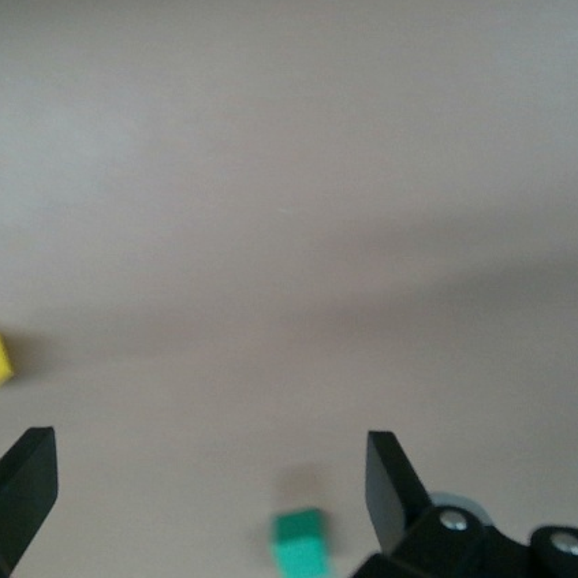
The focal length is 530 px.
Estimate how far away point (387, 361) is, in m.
0.549
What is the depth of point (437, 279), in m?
0.533
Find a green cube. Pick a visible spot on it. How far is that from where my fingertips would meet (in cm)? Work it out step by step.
Where the fingertips would meet: pixel (217, 444), depth ≈ 16.4 cm
Green cube: pixel (298, 530), depth ≈ 55.0 cm
Forward = object depth − fingertip depth = 55.0 − 16.4 = 38.6 cm
Right of the fingertips ≈ 5.9 cm
Down from the fingertips ≈ 23.2 cm
Total distance = √(forward² + right² + down²) = √(38.6² + 5.9² + 23.2²) = 45.4 cm
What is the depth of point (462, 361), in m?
0.546
